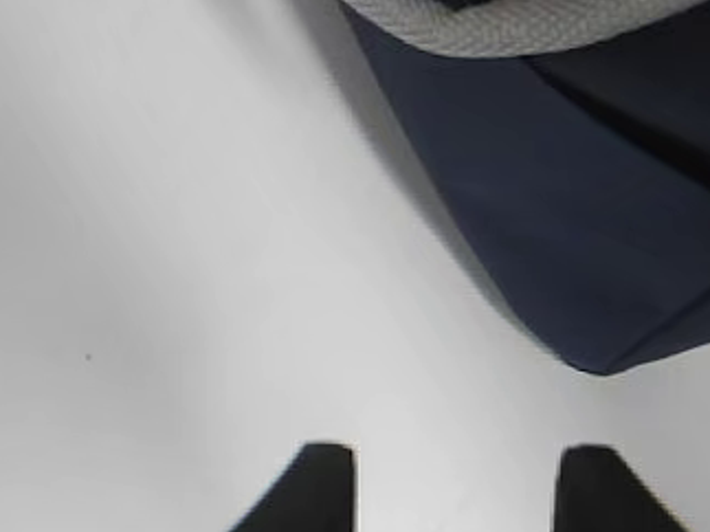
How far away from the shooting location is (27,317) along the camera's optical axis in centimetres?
33.3

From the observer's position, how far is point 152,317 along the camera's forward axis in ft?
1.107

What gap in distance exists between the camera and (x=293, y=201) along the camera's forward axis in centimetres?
34.9

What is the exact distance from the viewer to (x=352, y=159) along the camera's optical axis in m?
0.355

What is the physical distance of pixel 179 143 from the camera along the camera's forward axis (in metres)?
0.348

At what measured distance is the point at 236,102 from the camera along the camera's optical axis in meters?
0.353

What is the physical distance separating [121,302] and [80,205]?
3.2cm

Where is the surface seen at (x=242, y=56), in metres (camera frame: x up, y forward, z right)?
(0.068, 0.357, -0.036)

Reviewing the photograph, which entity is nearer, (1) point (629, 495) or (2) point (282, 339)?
(1) point (629, 495)

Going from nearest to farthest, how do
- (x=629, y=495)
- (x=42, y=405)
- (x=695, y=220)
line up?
(x=629, y=495) → (x=695, y=220) → (x=42, y=405)

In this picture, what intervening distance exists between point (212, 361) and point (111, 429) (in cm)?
3.5

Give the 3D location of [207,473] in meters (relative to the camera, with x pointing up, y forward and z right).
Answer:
(-0.063, 0.331, -0.044)

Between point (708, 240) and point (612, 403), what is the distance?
0.124 meters

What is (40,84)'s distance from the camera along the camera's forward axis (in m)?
0.347

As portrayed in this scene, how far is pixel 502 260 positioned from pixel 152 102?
0.124m

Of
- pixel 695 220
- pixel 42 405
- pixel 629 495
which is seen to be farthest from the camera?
pixel 42 405

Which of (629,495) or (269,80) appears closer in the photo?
(629,495)

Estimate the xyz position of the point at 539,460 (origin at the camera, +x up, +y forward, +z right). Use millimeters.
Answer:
(-63, 344, 59)

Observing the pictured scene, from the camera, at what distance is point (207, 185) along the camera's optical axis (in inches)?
13.66

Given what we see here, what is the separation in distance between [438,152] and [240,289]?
8.4cm

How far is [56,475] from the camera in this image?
32.5 centimetres

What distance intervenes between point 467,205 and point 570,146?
57mm
